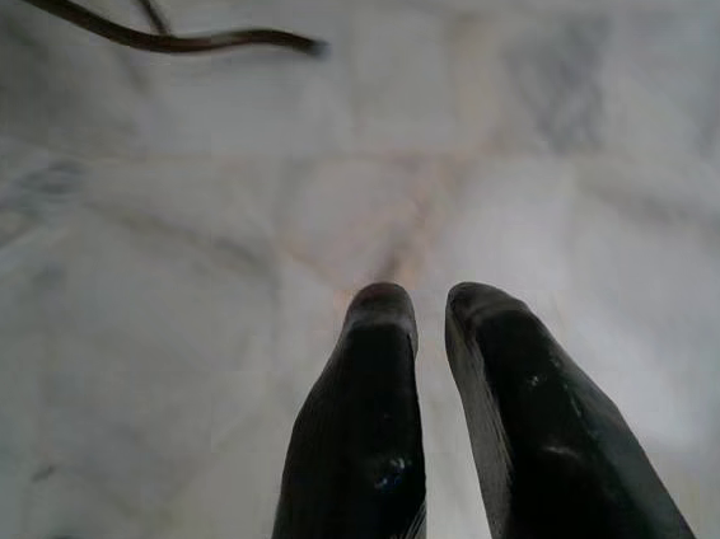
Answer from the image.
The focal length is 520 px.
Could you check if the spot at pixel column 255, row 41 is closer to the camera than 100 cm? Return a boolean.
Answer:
True
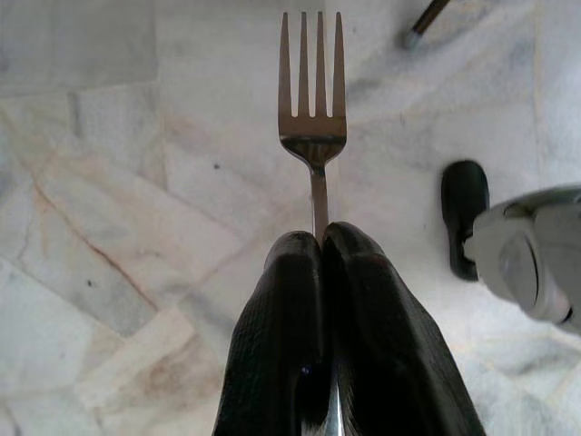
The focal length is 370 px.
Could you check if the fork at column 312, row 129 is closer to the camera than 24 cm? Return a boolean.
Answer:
True
